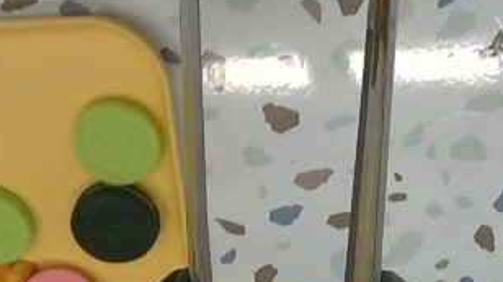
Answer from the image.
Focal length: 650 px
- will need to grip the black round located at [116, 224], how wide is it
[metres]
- Looks like 0.046 metres.
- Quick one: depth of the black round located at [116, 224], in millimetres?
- Maybe 334 millimetres.
